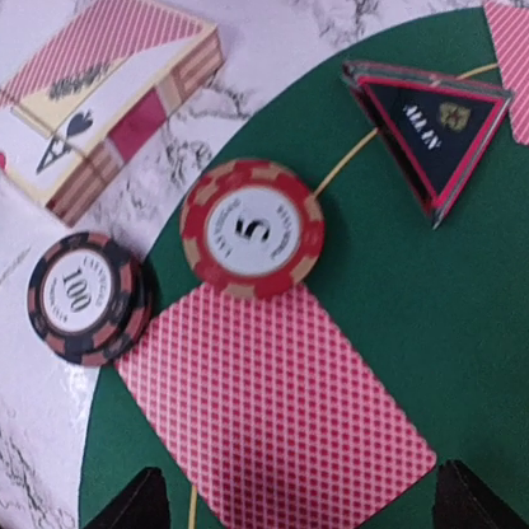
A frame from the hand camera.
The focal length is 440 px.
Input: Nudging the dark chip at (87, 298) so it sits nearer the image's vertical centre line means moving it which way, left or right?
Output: right
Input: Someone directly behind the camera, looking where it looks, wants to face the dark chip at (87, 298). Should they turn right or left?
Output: left
